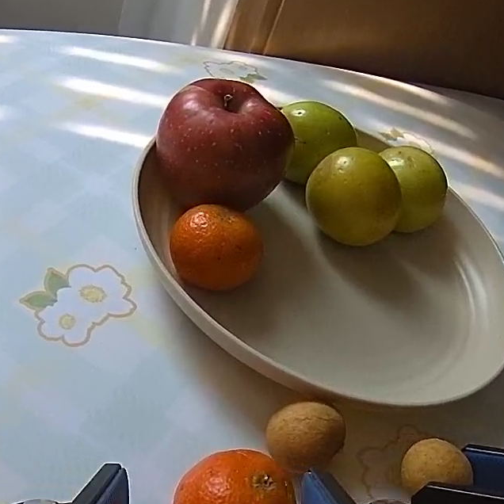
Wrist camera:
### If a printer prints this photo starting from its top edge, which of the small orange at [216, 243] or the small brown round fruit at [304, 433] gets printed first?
the small orange

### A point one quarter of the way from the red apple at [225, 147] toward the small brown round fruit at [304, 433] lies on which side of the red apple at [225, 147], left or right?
right

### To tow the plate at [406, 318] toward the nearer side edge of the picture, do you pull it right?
yes

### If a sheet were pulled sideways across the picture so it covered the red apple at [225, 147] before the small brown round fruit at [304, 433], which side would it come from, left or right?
left

